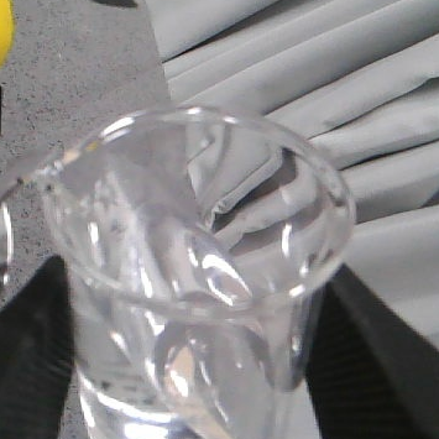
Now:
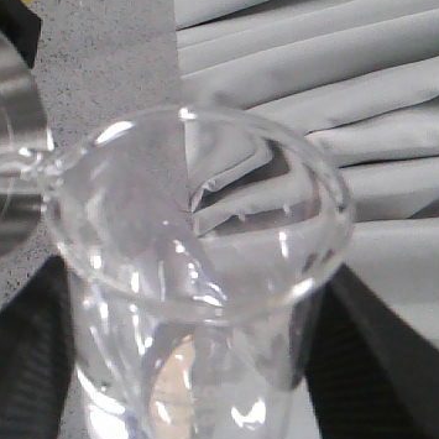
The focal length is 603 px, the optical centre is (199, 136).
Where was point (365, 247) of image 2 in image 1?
[378, 244]
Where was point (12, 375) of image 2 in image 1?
on the gripper
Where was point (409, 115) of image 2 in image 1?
[402, 105]
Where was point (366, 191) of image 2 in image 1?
[374, 187]
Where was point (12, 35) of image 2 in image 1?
out of view
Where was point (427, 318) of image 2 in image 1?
out of view
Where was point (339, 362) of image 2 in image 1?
on the gripper
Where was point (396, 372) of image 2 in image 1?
on the gripper
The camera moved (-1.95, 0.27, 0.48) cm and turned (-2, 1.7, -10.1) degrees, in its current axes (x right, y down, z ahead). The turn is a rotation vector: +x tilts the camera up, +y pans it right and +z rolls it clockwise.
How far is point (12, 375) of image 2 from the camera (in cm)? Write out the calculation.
In image 1: it moves with the camera, so can't triangulate
Depth by eye ≈ 7.7 cm
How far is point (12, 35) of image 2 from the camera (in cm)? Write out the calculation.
In image 1: out of view, so can't triangulate
Depth by eye ≈ 20.3 cm
